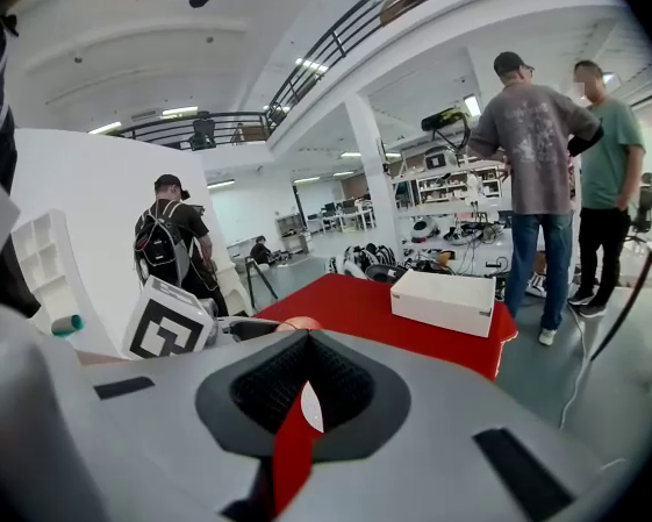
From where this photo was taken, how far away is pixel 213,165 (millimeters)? 2833 millimeters
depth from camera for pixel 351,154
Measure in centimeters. 408.7 centimeters
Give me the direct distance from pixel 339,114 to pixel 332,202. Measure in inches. 145.5 inches
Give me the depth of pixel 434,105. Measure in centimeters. 244.2 centimeters
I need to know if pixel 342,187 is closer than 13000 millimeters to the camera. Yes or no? yes
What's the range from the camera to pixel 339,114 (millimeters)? 2192 millimeters
